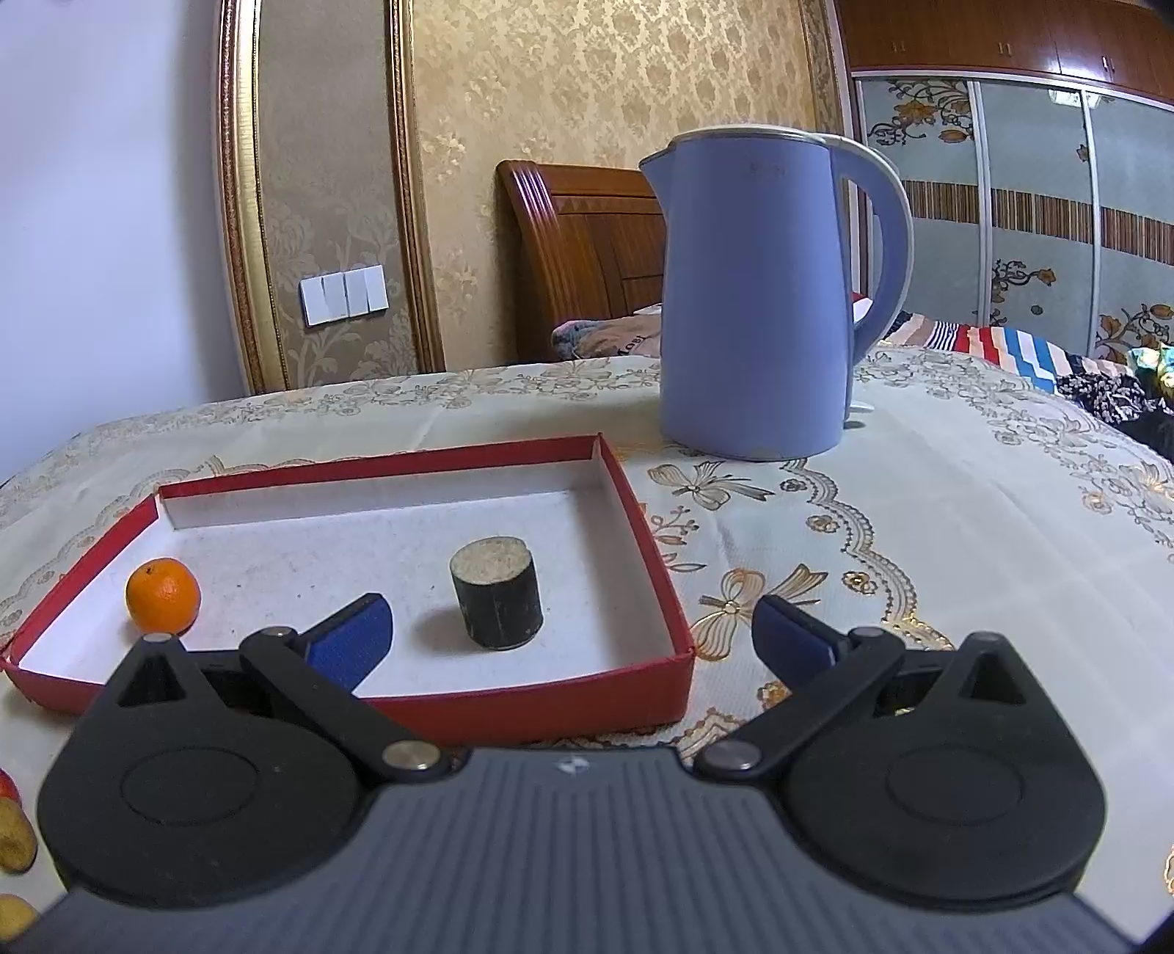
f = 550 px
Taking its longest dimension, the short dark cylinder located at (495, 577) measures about 2 inches.
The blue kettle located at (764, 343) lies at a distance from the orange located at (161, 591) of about 15 inches.
